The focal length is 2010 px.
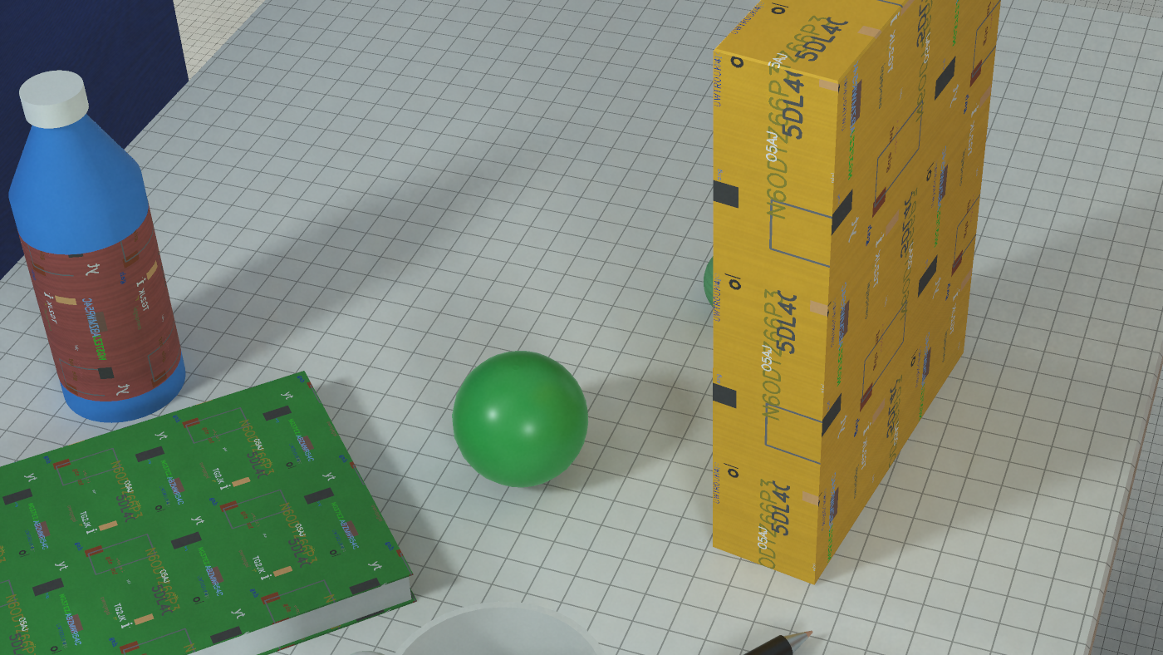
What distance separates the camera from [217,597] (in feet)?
3.03

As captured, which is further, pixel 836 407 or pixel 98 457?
pixel 98 457

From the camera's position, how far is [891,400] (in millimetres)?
961

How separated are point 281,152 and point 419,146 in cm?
8.5

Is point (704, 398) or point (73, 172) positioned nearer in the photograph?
point (73, 172)

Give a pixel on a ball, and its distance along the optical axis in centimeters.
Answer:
(520, 419), 95.3 centimeters

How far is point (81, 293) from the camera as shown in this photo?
3.250ft

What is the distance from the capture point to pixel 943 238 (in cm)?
95.7

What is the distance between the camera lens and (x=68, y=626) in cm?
91.3

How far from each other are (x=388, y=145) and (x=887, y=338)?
0.42 metres

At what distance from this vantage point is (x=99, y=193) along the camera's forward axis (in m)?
0.96

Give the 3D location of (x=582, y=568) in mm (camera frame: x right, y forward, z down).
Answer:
(1, 954, 114)

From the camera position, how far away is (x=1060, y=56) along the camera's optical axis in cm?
127.5

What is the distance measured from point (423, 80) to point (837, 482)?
48.1 cm

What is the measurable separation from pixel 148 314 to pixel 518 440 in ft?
0.68

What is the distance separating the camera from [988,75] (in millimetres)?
941

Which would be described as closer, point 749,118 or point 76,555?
point 749,118

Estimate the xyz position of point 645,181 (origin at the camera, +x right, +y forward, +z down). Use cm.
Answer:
(3.8, 119.0, -8.6)
